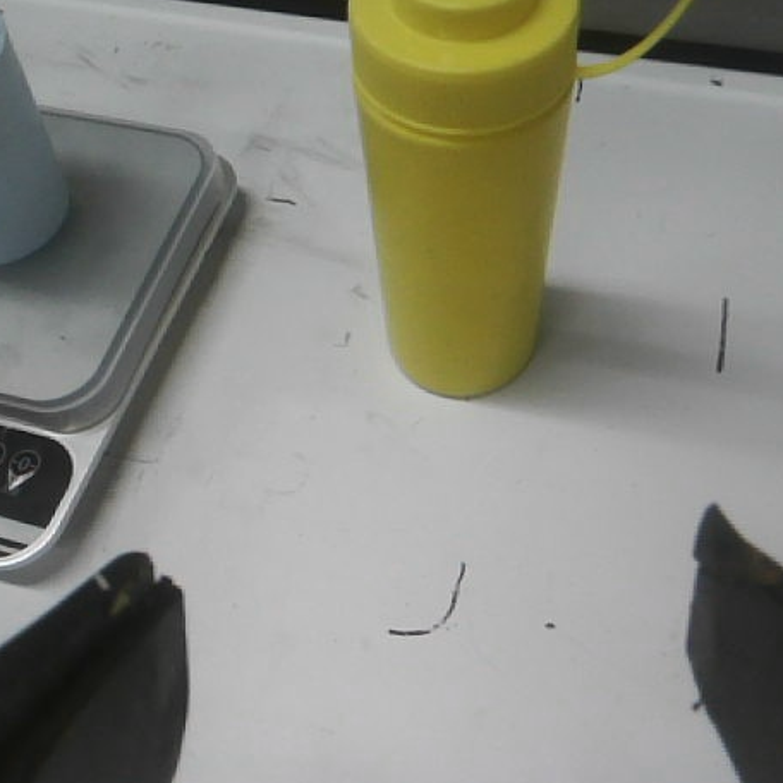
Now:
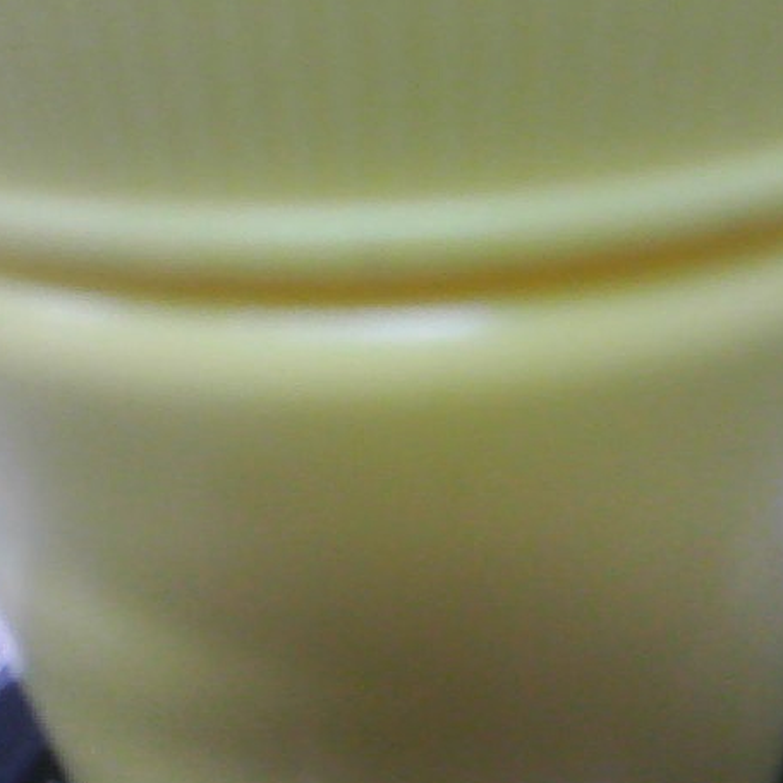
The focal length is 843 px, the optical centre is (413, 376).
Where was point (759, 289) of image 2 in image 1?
out of view
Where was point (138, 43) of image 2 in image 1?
out of view
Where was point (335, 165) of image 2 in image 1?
out of view
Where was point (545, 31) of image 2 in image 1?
out of view
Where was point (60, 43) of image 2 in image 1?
out of view
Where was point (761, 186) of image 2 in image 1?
out of view
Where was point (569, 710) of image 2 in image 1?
on the gripper
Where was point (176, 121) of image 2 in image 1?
out of view
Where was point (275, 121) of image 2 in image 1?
out of view
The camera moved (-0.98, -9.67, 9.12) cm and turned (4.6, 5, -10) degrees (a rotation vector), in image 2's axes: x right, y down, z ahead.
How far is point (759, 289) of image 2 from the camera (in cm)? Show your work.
In image 1: out of view, so can't triangulate
Estimated depth ~ 18.7 cm
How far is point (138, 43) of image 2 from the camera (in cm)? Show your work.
In image 1: out of view, so can't triangulate
Estimated depth ~ 11.6 cm
